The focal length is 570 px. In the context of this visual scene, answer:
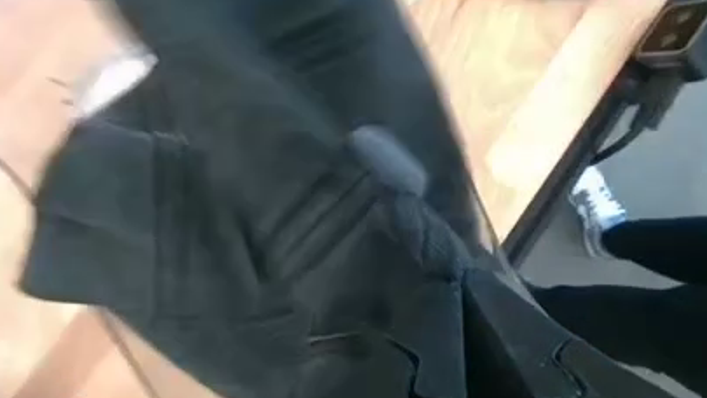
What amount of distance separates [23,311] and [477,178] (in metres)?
0.266

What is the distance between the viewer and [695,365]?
29.33 inches

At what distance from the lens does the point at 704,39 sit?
0.316 m

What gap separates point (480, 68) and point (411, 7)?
0.057m

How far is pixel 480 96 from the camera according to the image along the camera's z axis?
1.138ft

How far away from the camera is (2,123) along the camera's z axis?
0.983 ft

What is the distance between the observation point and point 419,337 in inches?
2.98

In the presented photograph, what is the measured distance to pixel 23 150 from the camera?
0.303m

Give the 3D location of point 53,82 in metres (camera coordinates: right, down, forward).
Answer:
(-0.154, -0.060, 0.302)

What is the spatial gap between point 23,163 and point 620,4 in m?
0.368

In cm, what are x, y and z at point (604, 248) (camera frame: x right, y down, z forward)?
(55.5, 11.0, 120.7)

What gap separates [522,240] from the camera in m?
0.365

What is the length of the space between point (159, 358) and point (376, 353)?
28.8 cm

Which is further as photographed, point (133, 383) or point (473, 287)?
point (133, 383)

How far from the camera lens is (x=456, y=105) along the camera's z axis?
0.344m

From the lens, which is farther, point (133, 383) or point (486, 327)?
point (133, 383)

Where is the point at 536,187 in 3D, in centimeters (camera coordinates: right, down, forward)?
(12.0, -0.7, 36.2)

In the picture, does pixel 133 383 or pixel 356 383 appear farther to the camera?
pixel 133 383

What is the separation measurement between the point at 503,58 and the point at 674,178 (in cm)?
134.9

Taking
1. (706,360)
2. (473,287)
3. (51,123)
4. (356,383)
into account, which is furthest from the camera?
(706,360)

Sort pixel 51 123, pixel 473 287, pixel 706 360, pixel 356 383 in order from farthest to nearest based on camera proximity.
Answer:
pixel 706 360
pixel 51 123
pixel 473 287
pixel 356 383

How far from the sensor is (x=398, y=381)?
6.4 cm

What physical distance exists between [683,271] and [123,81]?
3.042 feet
